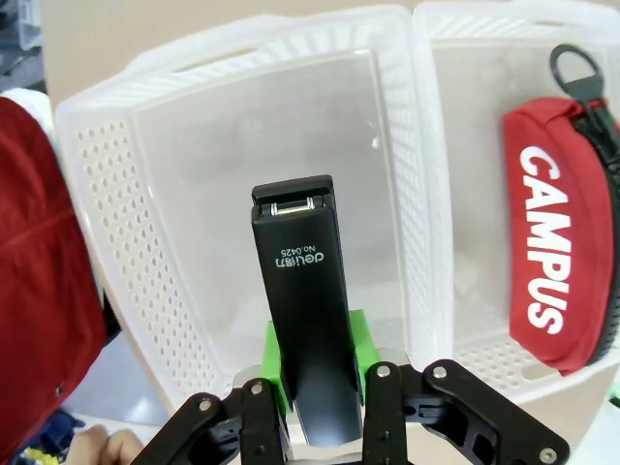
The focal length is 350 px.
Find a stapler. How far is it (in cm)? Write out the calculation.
Location: (303, 301)
Opposite edges: (272, 317), (347, 307)
Apparent span = sqrt((347 - 272)**2 + (317 - 307)**2) = 76 px
Real span ~ 2.5 cm
Depth = focal length * real span / apparent span = 350 * 2.5 / 76 = 11.5 cm
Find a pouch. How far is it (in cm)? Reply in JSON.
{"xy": [552, 263], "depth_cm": 22.0}
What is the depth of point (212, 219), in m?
0.27
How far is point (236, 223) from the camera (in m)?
0.27
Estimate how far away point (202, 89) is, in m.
0.23
